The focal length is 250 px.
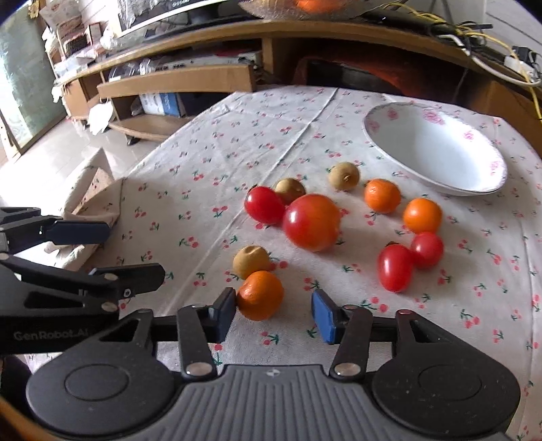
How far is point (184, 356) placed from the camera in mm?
61

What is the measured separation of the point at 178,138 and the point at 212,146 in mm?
68

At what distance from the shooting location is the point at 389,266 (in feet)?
0.52

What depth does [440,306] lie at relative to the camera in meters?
0.15

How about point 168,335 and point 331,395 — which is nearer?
point 331,395

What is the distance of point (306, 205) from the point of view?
0.17 meters

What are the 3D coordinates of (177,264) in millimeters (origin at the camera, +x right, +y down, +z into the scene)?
(-80, 24, 201)

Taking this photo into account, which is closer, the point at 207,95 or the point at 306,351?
the point at 306,351

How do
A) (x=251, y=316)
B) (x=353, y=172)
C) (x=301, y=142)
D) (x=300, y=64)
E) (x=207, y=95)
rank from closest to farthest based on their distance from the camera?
(x=251, y=316) < (x=353, y=172) < (x=301, y=142) < (x=300, y=64) < (x=207, y=95)

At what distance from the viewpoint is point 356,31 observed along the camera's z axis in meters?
0.28

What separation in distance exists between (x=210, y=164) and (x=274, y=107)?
0.16 metres

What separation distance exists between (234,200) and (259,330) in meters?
0.13

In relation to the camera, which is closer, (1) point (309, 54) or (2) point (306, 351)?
(2) point (306, 351)

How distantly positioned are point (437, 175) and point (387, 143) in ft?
0.23

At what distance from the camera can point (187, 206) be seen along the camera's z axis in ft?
0.79

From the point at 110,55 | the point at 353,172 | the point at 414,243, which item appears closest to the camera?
the point at 414,243

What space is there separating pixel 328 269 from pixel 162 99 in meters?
0.78

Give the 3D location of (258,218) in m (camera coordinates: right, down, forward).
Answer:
(-0.012, -0.014, 0.209)

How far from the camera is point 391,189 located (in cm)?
19.3

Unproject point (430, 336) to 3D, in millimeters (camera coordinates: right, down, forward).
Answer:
(53, 34, 68)

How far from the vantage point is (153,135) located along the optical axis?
0.66 m

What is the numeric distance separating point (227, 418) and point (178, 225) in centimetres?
20.8

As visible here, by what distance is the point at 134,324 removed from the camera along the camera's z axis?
0.253 feet
